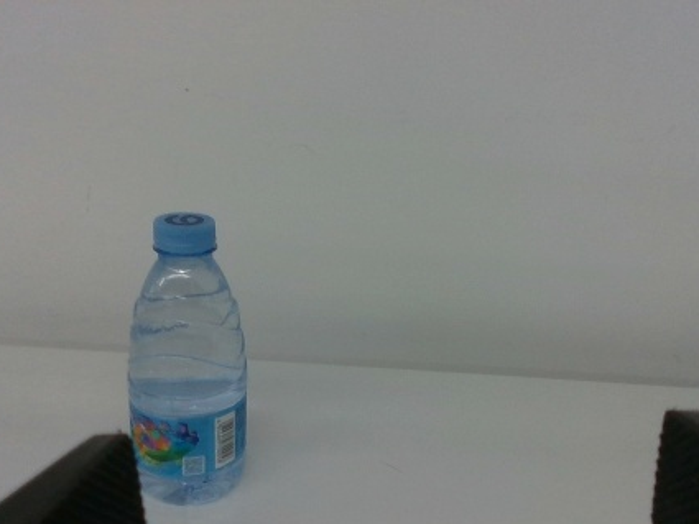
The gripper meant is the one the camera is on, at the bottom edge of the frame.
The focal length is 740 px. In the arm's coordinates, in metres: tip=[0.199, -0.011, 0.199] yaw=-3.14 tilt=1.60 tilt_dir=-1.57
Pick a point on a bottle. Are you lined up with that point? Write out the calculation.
Bottle: at (188, 342)
Spot straight below the gripper: below the image
Offset right in the image: about -0.101 m
Offset up in the image: about 0.284 m
Image right, in the arm's axes = (cos(yaw), sin(yaw)) = (cos(-3.14), sin(-3.14)) = (-1.000, -0.002)
Image up, in the arm's axes = (-sin(yaw), cos(yaw)) = (0.002, -1.000)
Move = offset right * image right + offset up * image up = -0.101 * (-1.000, -0.002) + 0.284 * (0.002, -1.000) = (0.102, -0.284) m
New position = tip + move = (0.199, -0.011) + (0.102, -0.284) = (0.301, -0.295) m
Distance to move = sqrt(0.102^2 + (-0.284)^2) = 0.302 m
Lined up (within 0.02 m)? 0.302 >= 0.02, so no
